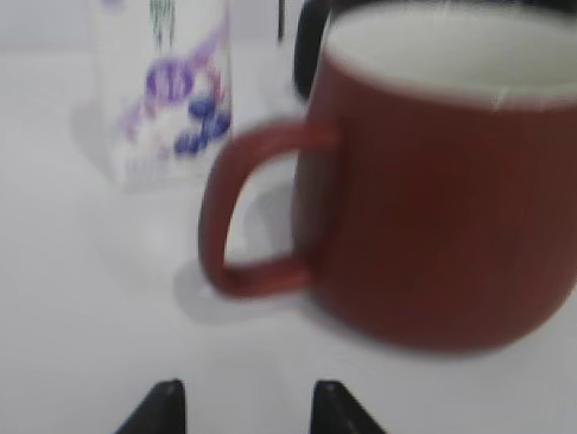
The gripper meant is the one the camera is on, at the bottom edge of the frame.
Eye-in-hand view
Query: For a straight-on approach to the cup at (454, 142), what lateral and vertical repositioning does the gripper need first?
Result: 4.8 centimetres to the right / 5.1 centimetres up.
Query: Where along the depth axis is the cup at (454, 142), counting from the camera?
Result: 13.4 centimetres.
